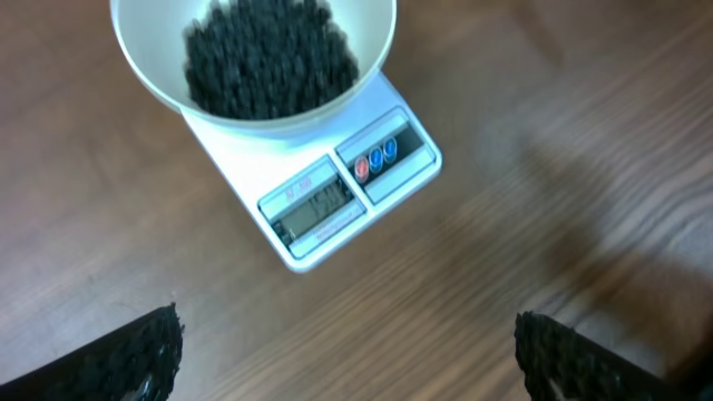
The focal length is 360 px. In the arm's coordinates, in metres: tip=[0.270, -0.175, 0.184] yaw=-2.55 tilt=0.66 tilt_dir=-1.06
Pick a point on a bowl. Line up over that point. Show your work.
Bowl: pixel (380, 55)
Going straight down, the gripper lands at: (340, 294)
Error right in the picture ≈ 0.019 m
Error up in the picture ≈ 0.139 m
Picture right, in the arm's axes = (cos(yaw), sin(yaw)) = (cos(-2.55), sin(-2.55)) = (-0.830, -0.558)
Picture up, in the arm's axes = (-sin(yaw), cos(yaw)) = (0.558, -0.830)
Move = error right × picture right + error up × picture up = 0.019 × (-0.830, -0.558) + 0.139 × (0.558, -0.830) = (0.062, -0.126) m
Target = tip + move = (0.270, -0.175) + (0.062, -0.126) = (0.332, -0.301) m
Length of the move = √(0.062² + (-0.126)²) = 0.140 m
Lined up already (within 0.02 m)? 0.140 ≥ 0.02, so no
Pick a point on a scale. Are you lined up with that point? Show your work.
Scale: pixel (345, 189)
Going straight down, the gripper lands at: (340, 294)
Error right in the picture ≈ 0.003 m
Error up in the picture ≈ 0.080 m
Picture right, in the arm's axes = (cos(yaw), sin(yaw)) = (cos(-2.55), sin(-2.55)) = (-0.830, -0.558)
Picture up, in the arm's axes = (-sin(yaw), cos(yaw)) = (0.558, -0.830)
Move = error right × picture right + error up × picture up = 0.003 × (-0.830, -0.558) + 0.080 × (0.558, -0.830) = (0.042, -0.068) m
Target = tip + move = (0.270, -0.175) + (0.042, -0.068) = (0.312, -0.243) m
Length of the move = √(0.042² + (-0.068)²) = 0.080 m
Lined up (within 0.02 m)? 0.080 ≥ 0.02, so no
